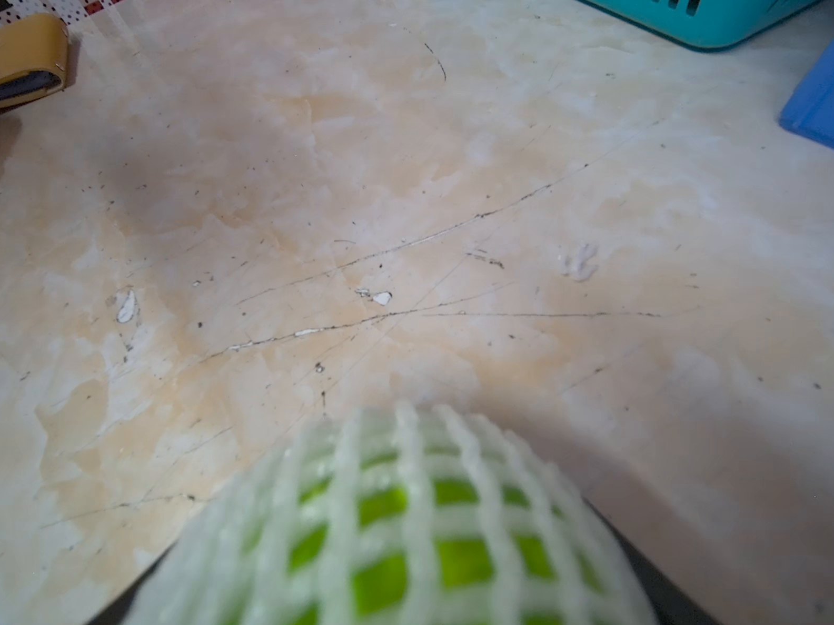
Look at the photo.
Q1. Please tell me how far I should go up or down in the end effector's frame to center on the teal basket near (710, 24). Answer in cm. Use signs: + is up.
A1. 12.8

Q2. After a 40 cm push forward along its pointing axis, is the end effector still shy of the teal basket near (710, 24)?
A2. no

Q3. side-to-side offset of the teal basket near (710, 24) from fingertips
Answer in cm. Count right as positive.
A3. 15.8

